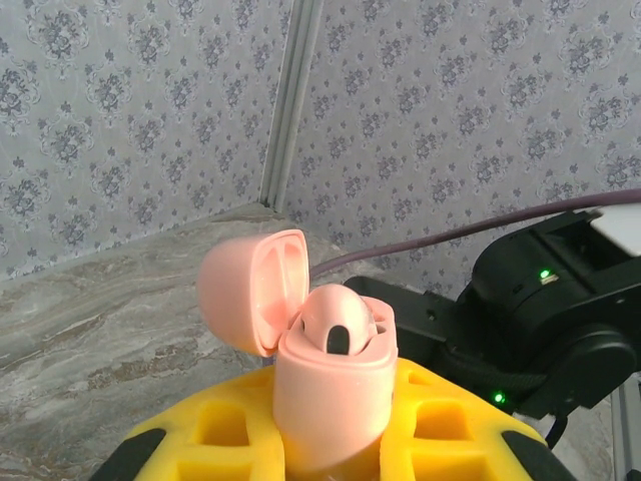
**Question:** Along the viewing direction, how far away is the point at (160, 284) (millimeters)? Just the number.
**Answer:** 557

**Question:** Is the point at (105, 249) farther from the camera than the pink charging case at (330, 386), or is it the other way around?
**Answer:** point at (105, 249)

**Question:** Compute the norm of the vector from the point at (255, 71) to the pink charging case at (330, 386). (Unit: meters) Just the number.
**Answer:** 0.756

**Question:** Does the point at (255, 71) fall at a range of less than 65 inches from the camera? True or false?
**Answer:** true

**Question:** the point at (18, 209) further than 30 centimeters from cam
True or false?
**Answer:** true

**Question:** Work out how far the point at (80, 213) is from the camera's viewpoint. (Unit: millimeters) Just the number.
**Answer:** 556

